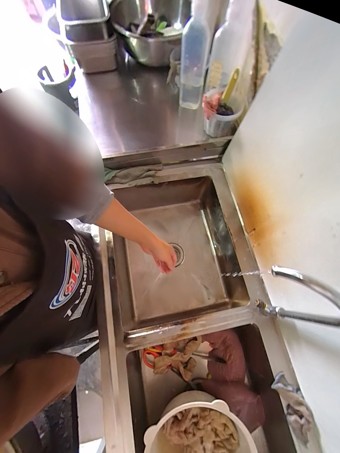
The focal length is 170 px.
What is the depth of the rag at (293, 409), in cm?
45.8
